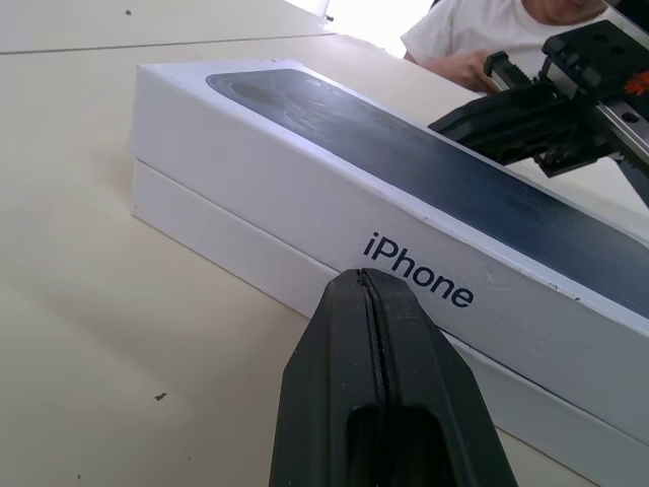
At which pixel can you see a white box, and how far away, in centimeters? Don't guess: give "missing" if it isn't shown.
[218, 240], 11.5 centimetres
